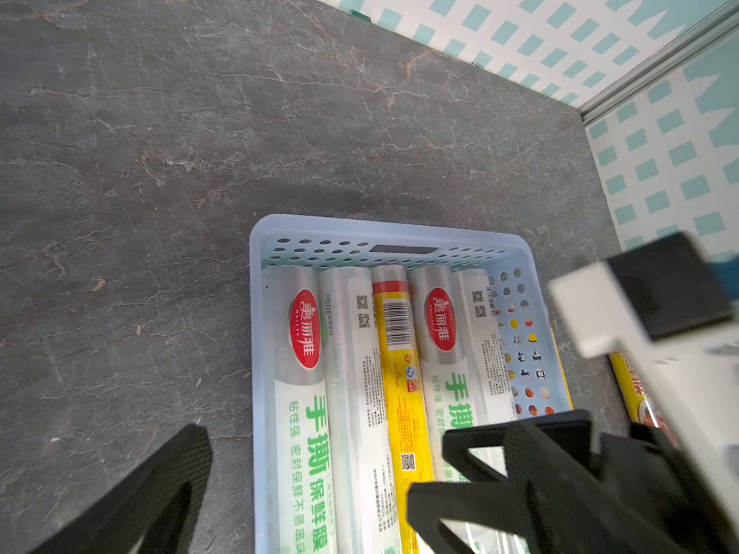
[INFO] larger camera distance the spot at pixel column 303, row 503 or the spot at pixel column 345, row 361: spot at pixel column 345, row 361
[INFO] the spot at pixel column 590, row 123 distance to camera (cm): 68
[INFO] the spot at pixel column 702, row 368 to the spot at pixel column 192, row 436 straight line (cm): 16
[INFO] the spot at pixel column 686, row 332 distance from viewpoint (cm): 11
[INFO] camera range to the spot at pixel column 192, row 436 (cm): 9
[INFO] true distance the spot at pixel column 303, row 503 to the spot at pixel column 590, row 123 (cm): 83
